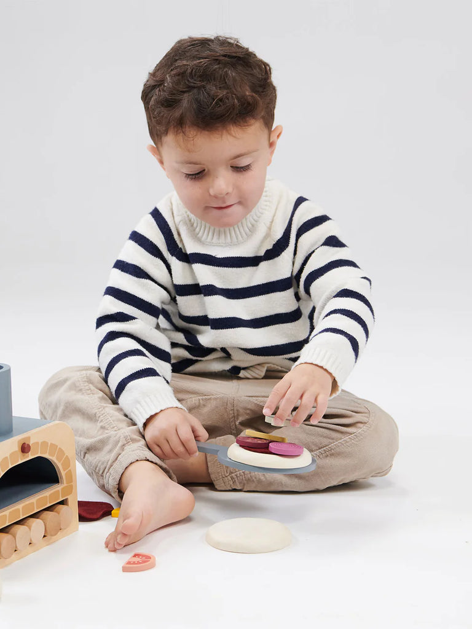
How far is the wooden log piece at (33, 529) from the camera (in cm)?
154.9
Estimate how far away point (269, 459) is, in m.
1.596
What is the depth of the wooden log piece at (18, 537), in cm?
153.1
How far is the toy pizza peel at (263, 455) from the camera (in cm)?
160.1
